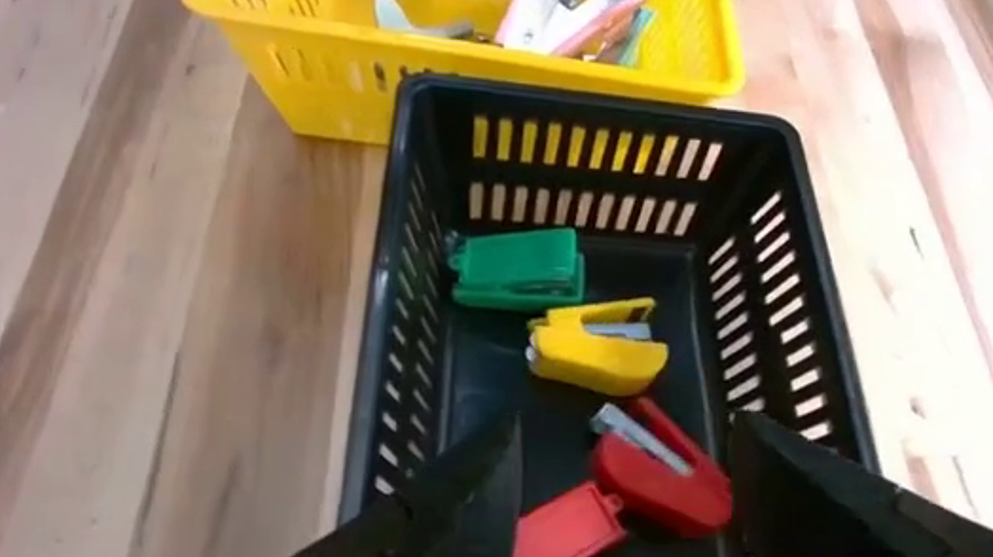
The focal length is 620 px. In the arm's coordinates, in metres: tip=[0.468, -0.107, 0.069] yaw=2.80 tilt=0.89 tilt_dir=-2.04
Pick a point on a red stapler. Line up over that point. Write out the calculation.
Red stapler: at (664, 468)
Going straight down, the gripper lands at: (585, 505)
Offset right in the image ≈ 0.021 m
Offset up in the image ≈ 0.012 m
Image right, in the arm's axes = (cos(yaw), sin(yaw)) = (cos(2.80), sin(2.80)) = (-0.942, 0.335)
Image up, in the arm's axes = (-sin(yaw), cos(yaw)) = (-0.335, -0.942)
Move = offset right × image right + offset up × image up = 0.021 × (-0.942, 0.335) + 0.012 × (-0.335, -0.942) = (-0.024, -0.004) m
Target = tip + move = (0.468, -0.107) + (-0.024, -0.004) = (0.444, -0.111) m
Distance to move = √((-0.024)² + (-0.004)²) = 0.024 m
Lined up before moving (within 0.02 m)? 0.024 ≥ 0.02, so no
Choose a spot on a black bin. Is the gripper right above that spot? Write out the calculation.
Black bin: at (764, 273)
Going straight down, the gripper lands at: (585, 505)
Offset right in the image ≈ 0.050 m
Offset up in the image ≈ 0.066 m
Image right, in the arm's axes = (cos(yaw), sin(yaw)) = (cos(2.80), sin(2.80)) = (-0.942, 0.335)
Image up, in the arm's axes = (-sin(yaw), cos(yaw)) = (-0.335, -0.942)
Move = offset right × image right + offset up × image up = 0.050 × (-0.942, 0.335) + 0.066 × (-0.335, -0.942) = (-0.069, -0.045) m
Target = tip + move = (0.468, -0.107) + (-0.069, -0.045) = (0.399, -0.152) m
Distance to move = √((-0.069)² + (-0.045)²) = 0.082 m
Lined up (within 0.02 m)? 0.082 ≥ 0.02, so no
